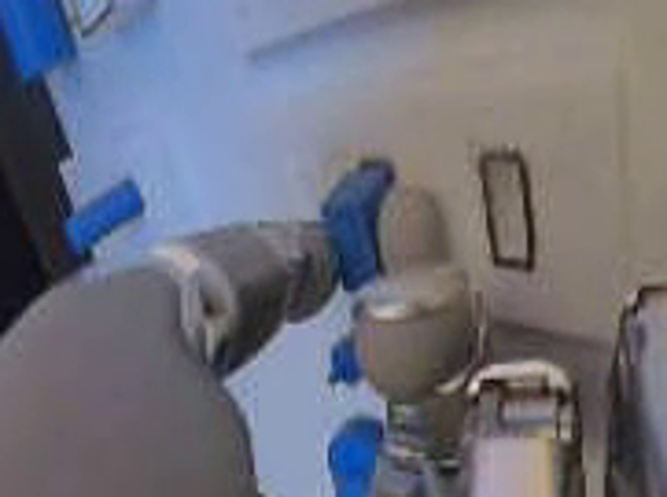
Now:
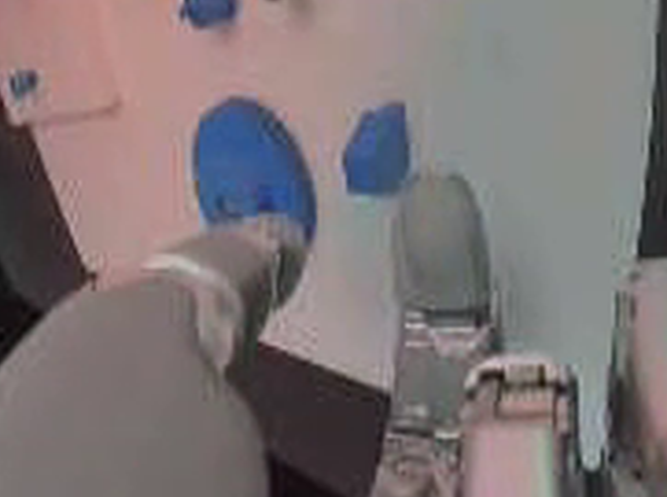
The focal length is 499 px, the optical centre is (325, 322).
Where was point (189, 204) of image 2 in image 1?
[318, 464]
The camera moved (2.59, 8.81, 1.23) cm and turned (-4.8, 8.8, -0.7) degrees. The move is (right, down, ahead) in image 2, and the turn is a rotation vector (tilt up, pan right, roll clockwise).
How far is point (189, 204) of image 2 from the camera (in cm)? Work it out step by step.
Match in image 1: (318, 464)
Lens distortion: too large to triangulate
Depth by eye ≈ 25.1 cm
